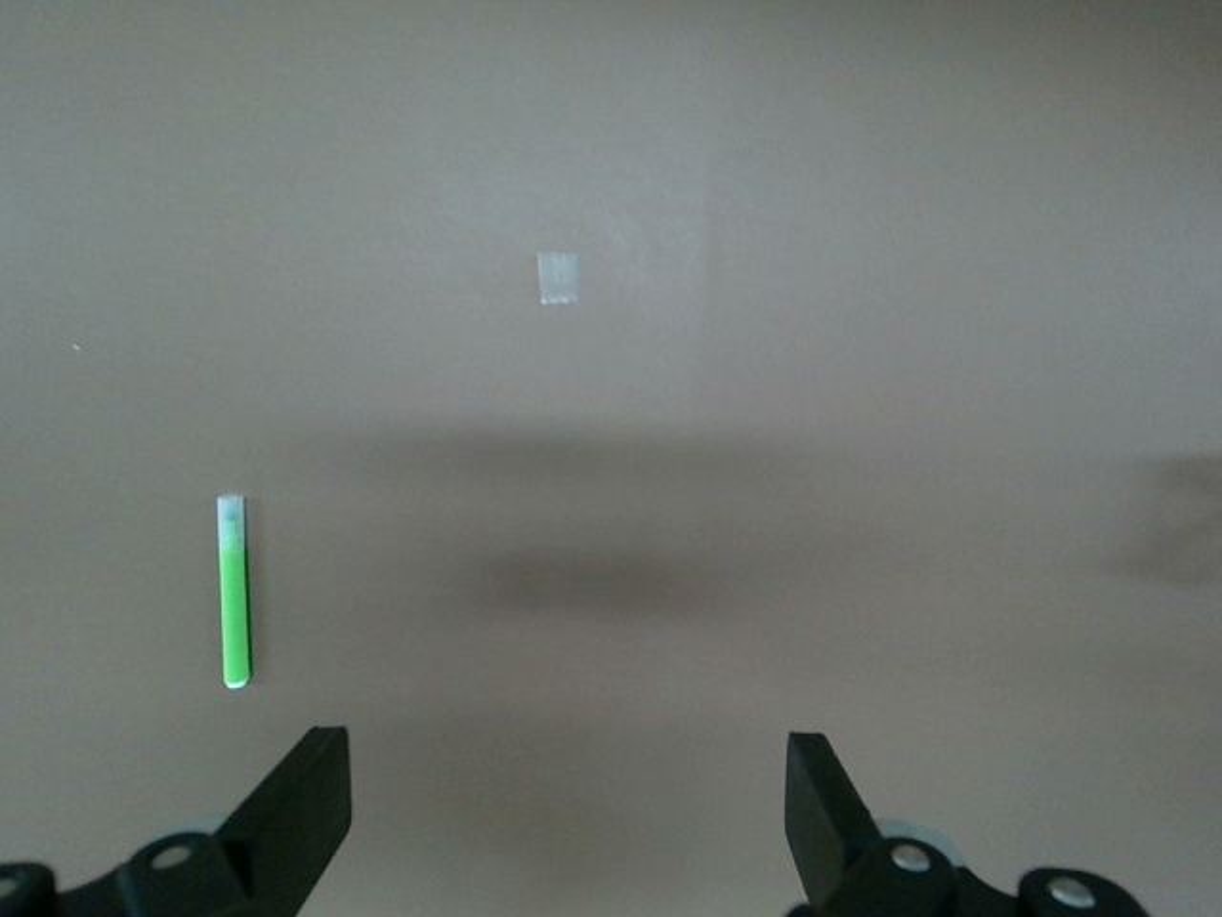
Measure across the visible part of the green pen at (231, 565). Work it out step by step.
True span ≈ 13.3 cm
Opposite edges: (229, 495), (237, 688)
Span in the image = √((237 - 229)² + (688 - 495)²) = 193 px
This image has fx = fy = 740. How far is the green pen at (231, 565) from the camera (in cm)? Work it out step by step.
Depth = focal length · true span / span in the image = 740 · 13.3 / 193 = 51.0 cm
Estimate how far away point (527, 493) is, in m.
0.486
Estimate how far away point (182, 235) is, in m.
0.448
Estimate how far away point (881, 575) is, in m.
0.505
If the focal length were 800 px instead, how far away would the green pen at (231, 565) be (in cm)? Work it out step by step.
Depth = focal length · true span / span in the image = 800 · 13.3 / 193 = 55.1 cm
